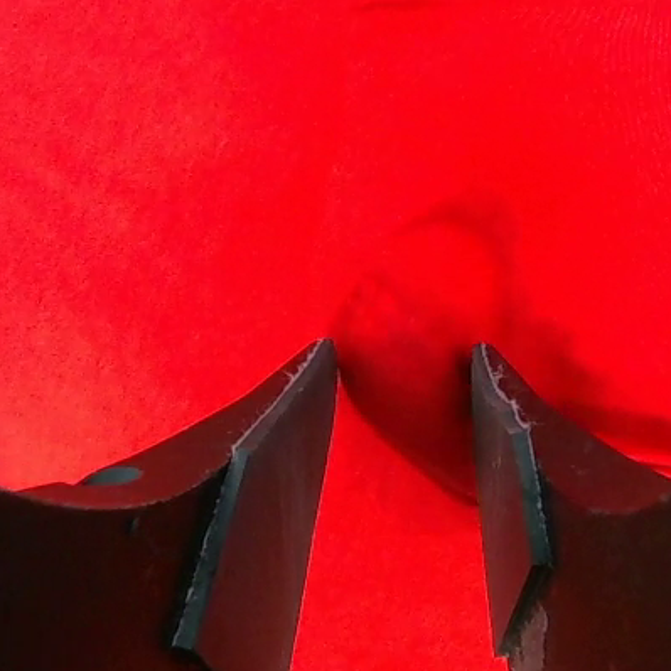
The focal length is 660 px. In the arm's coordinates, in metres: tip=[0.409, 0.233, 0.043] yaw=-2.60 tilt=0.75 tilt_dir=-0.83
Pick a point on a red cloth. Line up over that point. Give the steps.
Red cloth: pixel (624, 128)
Spot straight below the gripper: (418, 339)
Error right in the image ≈ 0.049 m
Error up in the image ≈ 0.052 m
Image right, in the arm's axes = (cos(yaw), sin(yaw)) = (cos(-2.60), sin(-2.60)) = (-0.857, -0.516)
Image up, in the arm's axes = (-sin(yaw), cos(yaw)) = (0.516, -0.857)
Move = error right * image right + error up * image up = 0.049 * (-0.857, -0.516) + 0.052 * (0.516, -0.857) = (-0.015, -0.070) m
Goal = tip + move = (0.409, 0.233) + (-0.015, -0.070) = (0.394, 0.163) m
Length of the move = sqrt((-0.015)^2 + (-0.070)^2) = 0.072 m
Already lined up (within 0.02 m)? 0.072 >= 0.02, so no
